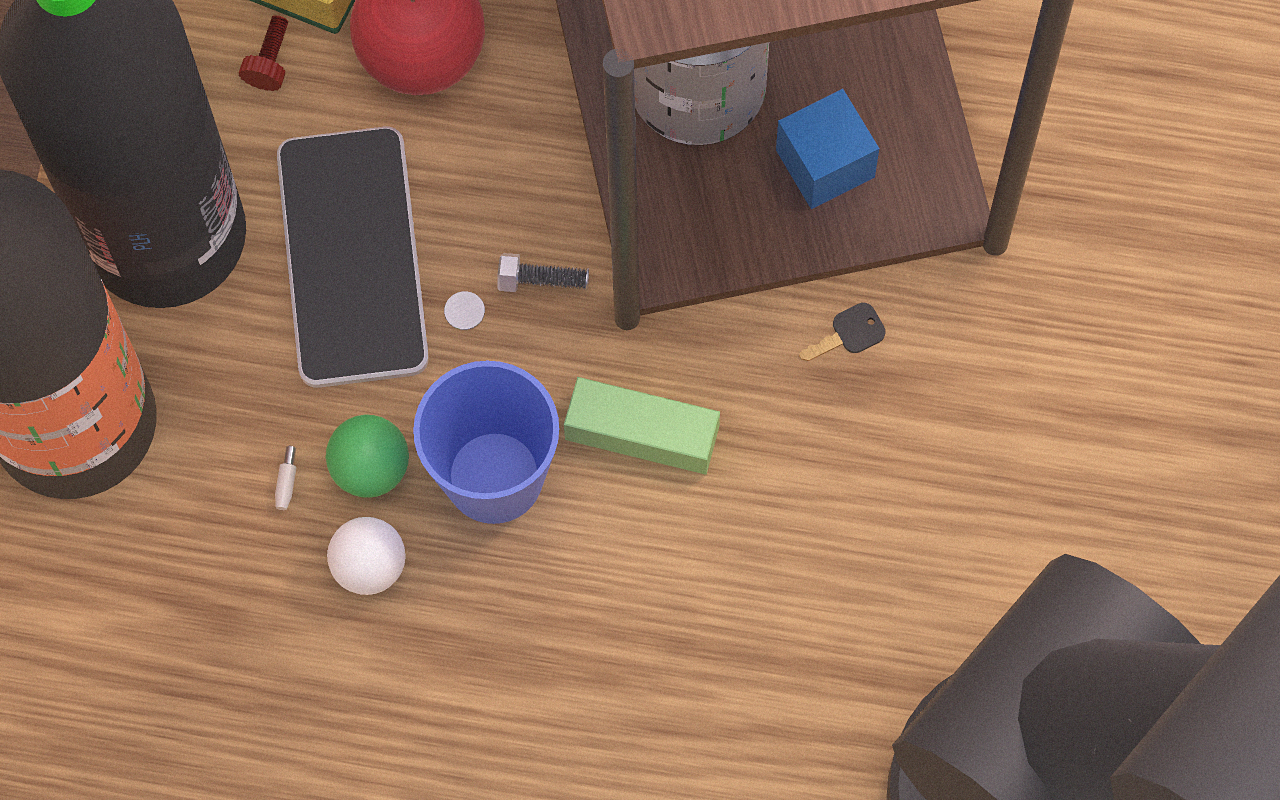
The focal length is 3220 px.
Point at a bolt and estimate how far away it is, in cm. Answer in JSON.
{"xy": [536, 274], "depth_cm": 170.1}
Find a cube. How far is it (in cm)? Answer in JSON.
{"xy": [827, 148], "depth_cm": 168.5}
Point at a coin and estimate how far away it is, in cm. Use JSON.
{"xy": [464, 310], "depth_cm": 170.7}
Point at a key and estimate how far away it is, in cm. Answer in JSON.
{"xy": [850, 332], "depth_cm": 170.0}
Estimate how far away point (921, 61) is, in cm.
174.3
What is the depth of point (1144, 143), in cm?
173.7
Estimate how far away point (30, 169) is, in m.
2.537
